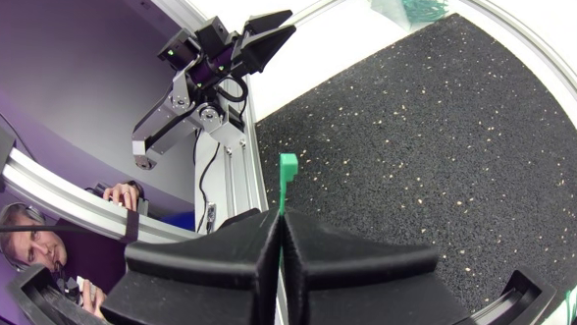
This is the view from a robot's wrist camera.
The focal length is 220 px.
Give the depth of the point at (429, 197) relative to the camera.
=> Around 26.1 cm
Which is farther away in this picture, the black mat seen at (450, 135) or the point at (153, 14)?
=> The point at (153, 14)
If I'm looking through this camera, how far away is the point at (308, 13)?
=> Around 62.5 cm
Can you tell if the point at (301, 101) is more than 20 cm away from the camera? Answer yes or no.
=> Yes
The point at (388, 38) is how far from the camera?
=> Around 42.6 cm
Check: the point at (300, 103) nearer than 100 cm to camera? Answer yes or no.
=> Yes
